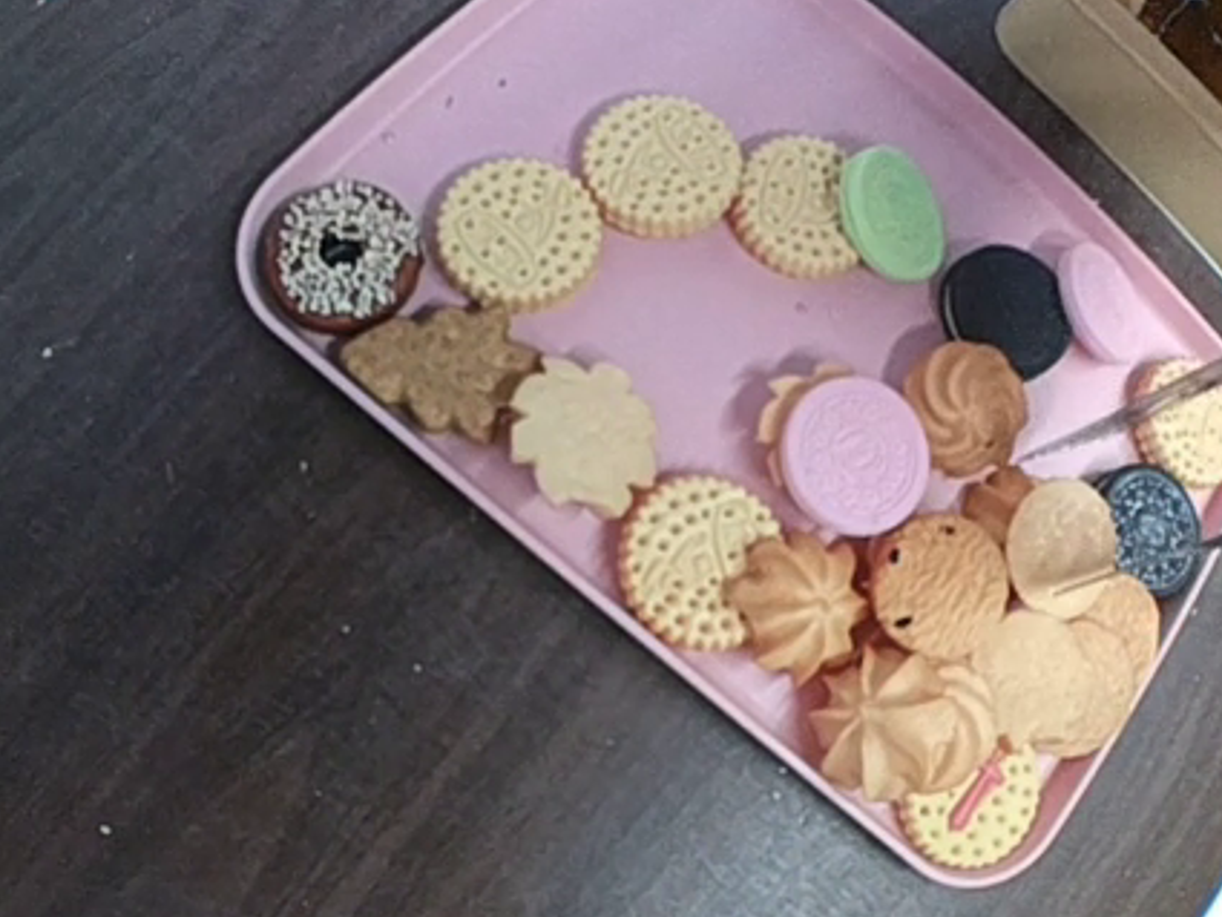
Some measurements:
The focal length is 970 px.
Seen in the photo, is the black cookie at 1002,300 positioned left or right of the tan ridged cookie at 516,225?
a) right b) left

a) right

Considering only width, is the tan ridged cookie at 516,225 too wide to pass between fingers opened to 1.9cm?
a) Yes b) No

a) Yes

